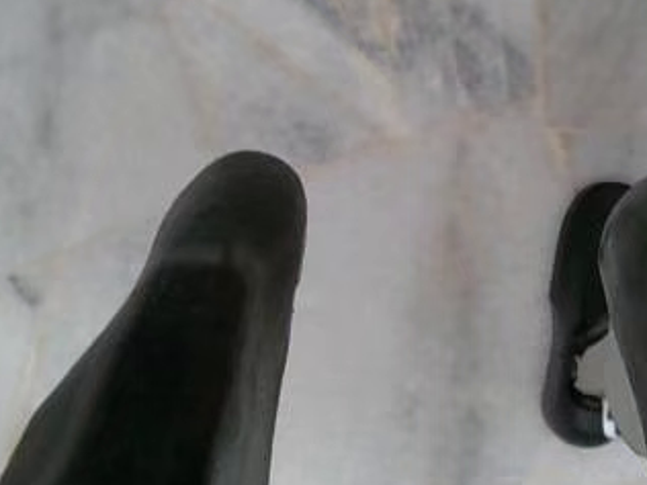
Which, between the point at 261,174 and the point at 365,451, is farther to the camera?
the point at 365,451

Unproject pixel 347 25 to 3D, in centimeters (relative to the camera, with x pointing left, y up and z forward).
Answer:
(-1.8, 16.4, 62.2)

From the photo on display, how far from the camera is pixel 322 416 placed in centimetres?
64.4

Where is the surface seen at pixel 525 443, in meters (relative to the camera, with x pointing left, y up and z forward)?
(-0.151, -0.150, 0.624)

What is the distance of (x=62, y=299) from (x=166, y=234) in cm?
61.0

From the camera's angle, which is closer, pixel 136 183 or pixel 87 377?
pixel 87 377

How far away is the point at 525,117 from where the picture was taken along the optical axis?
0.607 metres

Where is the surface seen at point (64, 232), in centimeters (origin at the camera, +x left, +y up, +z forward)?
(19.8, 0.9, 66.5)

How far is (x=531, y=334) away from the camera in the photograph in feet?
2.026

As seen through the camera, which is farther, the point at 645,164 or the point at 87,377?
the point at 645,164

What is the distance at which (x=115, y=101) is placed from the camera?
0.652 m

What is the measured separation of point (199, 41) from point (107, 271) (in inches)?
7.47

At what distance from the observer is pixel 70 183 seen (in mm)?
662

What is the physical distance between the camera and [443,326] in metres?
0.626

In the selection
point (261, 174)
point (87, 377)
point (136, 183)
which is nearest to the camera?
point (87, 377)

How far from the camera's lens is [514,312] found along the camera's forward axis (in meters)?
0.618

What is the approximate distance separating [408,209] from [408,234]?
1.8cm

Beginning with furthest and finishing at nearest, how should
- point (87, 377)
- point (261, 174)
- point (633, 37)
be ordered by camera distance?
point (633, 37) > point (261, 174) > point (87, 377)

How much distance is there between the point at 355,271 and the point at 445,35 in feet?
0.621

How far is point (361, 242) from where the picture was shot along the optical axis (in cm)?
63.1

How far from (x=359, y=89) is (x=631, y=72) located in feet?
0.666

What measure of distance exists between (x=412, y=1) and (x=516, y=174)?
0.152 meters

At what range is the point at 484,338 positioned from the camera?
0.623 m
